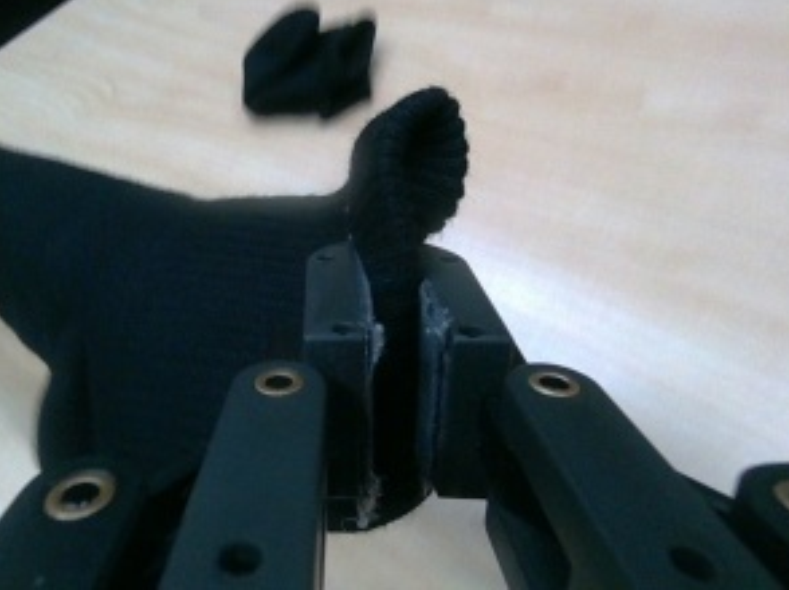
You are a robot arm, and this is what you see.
**Question:** Width across the black cloth at (307,63), please. I need it in cm. A rough figure will do.
**Answer:** Approximately 8 cm.

**Question:** what is distance of the black cloth at (307,63) to the camera
I need it in cm. A rough figure will do.
**Answer:** Approximately 34 cm.

